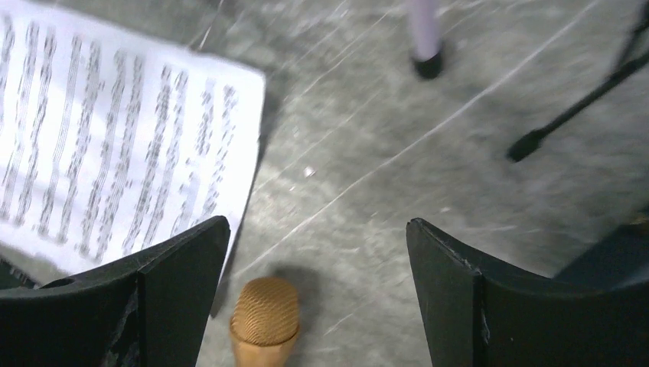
lateral correction for the paper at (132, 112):
left
gripper advance to level with the paper:
128mm
